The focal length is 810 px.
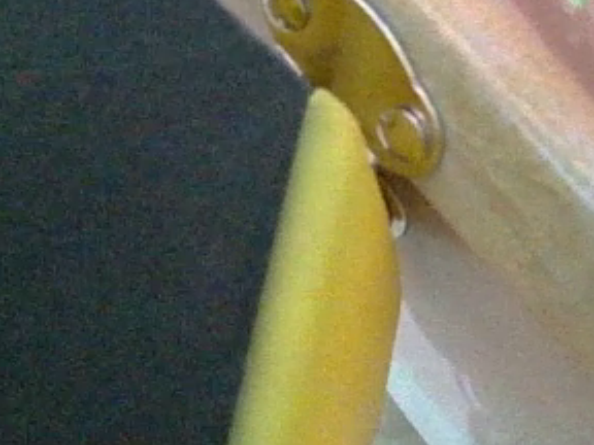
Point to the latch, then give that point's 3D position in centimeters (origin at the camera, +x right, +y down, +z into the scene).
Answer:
(359, 79), at (0.5, -1.2, 6.8)

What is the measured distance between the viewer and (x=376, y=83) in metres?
0.067

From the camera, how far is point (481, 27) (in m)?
0.062

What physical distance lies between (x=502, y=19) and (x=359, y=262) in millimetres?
21

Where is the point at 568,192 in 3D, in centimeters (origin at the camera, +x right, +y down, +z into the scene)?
(1.9, -0.2, 5.9)

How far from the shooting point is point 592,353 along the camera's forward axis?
0.065m

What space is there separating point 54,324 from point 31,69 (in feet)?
0.046

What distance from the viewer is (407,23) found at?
0.063 metres

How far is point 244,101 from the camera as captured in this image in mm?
50

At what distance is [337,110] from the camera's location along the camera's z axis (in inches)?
2.15

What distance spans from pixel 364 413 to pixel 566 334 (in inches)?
0.69

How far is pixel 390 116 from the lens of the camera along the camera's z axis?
0.222ft

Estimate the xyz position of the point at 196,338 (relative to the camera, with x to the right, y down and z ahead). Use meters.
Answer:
(-0.006, 0.007, 0.049)

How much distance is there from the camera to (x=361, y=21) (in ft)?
0.212
